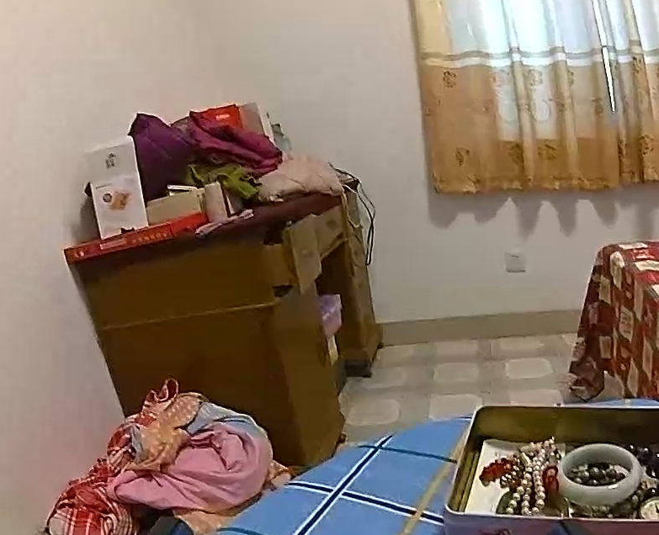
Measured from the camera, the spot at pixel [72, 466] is 1.2 m away.
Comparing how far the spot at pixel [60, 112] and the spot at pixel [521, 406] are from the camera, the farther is the spot at pixel [60, 112].
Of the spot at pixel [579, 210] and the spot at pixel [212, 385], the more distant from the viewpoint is the spot at pixel [579, 210].
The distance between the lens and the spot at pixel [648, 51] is 1.8 m.
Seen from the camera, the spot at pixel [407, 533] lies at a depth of 0.4 m.
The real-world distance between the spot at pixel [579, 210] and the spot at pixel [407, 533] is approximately 2.1 m.
